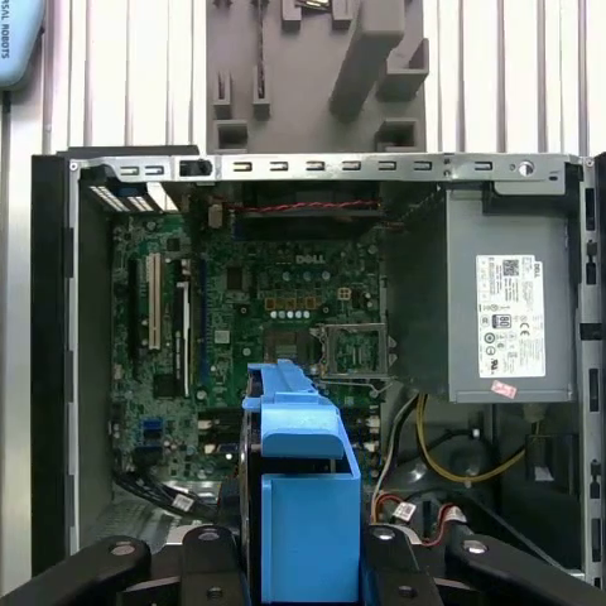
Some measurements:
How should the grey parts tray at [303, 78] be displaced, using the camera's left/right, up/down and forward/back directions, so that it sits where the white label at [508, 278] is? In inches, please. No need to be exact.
5 in right / 8 in down / 6 in back

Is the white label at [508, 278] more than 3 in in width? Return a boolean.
false

